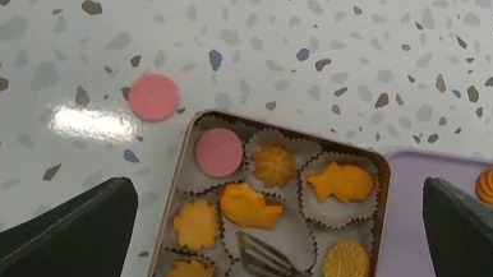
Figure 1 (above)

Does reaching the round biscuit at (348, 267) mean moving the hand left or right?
right
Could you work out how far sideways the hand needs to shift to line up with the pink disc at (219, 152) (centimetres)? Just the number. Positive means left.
+6.6
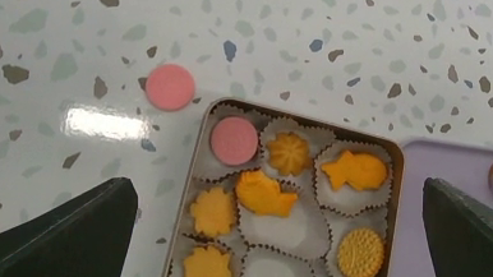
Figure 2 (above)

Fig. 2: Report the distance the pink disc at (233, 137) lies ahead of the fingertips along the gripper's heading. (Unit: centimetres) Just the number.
19.7
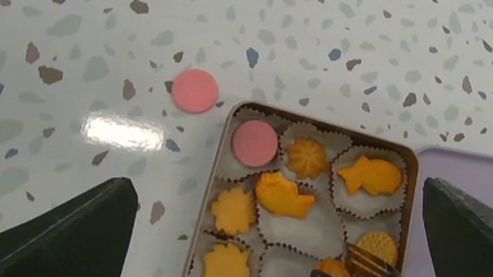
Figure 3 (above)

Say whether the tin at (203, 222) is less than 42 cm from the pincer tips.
yes
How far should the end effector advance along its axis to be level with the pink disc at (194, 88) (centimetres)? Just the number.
25.7
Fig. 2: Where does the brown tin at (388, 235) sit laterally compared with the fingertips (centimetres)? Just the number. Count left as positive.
-8.5
